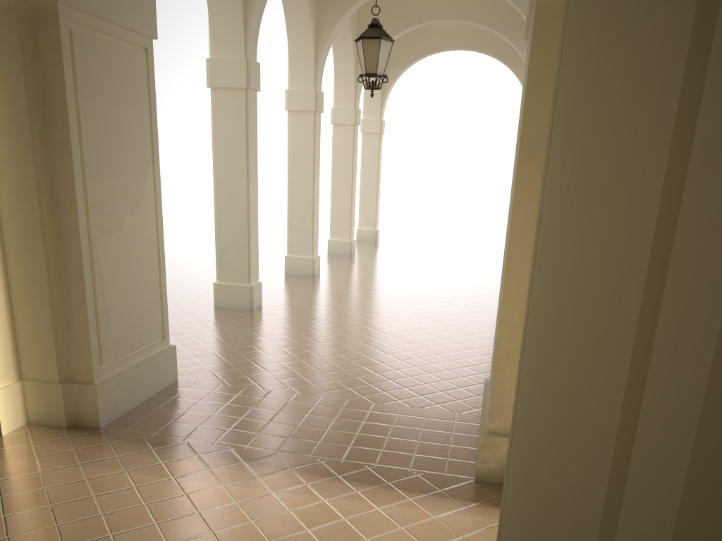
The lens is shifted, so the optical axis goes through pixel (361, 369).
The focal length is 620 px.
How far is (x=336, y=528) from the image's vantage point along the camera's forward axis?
4.39 metres

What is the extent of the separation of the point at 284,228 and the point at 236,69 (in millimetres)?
15241

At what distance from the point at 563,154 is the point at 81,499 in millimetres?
4514

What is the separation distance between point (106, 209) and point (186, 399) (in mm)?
2096

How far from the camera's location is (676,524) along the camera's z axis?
1.00 feet

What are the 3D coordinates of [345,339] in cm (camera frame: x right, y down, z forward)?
(-24, -45, 924)

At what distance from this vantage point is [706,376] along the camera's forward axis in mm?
285

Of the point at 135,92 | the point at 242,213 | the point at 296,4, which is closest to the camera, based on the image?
the point at 135,92

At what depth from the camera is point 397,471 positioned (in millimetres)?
5263

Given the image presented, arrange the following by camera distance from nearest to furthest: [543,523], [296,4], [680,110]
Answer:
[680,110]
[543,523]
[296,4]

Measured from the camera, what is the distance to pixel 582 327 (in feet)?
2.16

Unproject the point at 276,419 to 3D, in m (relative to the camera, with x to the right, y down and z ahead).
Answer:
(-0.86, 0.51, 6.23)

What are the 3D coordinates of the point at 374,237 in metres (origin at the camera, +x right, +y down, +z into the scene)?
(0.45, -4.57, 21.48)

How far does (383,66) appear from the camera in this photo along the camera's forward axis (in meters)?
7.61

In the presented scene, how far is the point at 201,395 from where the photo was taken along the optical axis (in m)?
6.77

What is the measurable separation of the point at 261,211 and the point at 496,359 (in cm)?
3002

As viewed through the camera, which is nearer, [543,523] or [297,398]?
[543,523]

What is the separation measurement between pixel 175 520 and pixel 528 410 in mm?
3721

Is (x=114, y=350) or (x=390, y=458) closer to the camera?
(x=390, y=458)

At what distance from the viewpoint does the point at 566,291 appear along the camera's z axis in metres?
0.83

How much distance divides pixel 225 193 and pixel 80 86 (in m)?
5.20

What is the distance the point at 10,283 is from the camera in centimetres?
551

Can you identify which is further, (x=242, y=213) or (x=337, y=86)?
(x=337, y=86)
